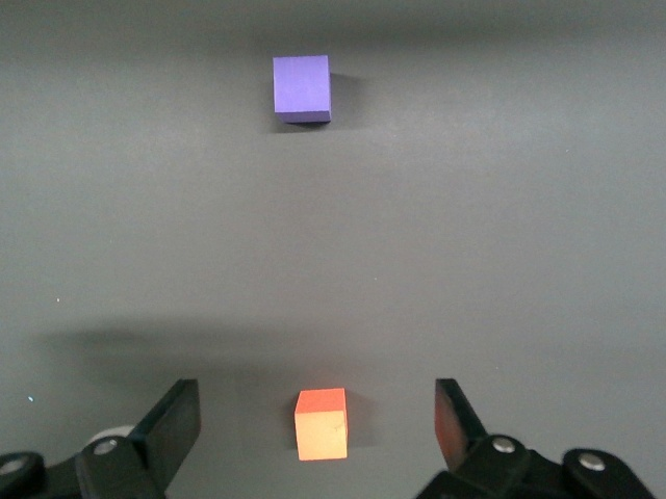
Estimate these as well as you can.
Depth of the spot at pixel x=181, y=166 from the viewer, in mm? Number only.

520

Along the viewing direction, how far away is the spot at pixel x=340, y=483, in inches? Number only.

22.5

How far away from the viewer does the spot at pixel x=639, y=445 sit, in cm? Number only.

55.0

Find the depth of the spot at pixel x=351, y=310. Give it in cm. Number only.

53.8

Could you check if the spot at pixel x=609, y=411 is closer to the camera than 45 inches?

Yes.

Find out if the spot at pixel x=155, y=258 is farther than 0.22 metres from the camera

Yes.

